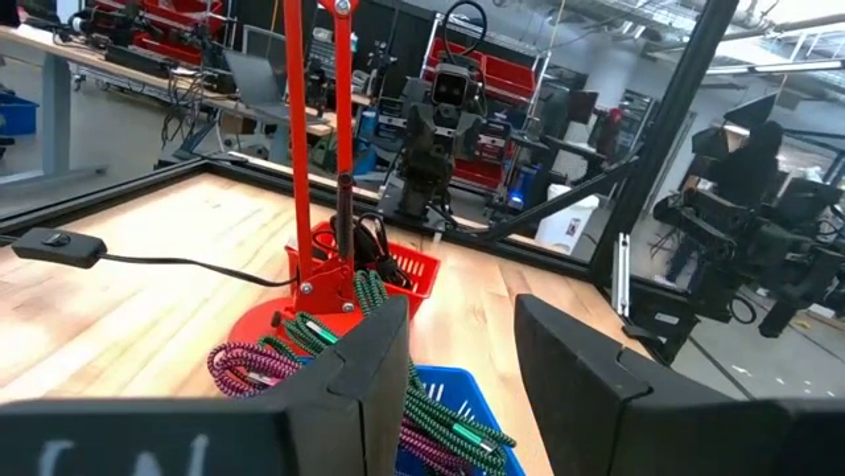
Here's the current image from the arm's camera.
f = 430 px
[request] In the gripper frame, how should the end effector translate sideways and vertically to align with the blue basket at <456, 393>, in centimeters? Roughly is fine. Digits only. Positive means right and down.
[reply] 1, 15
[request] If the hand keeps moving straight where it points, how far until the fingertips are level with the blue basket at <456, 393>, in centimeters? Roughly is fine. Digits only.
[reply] 15
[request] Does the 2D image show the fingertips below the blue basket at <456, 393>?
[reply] no
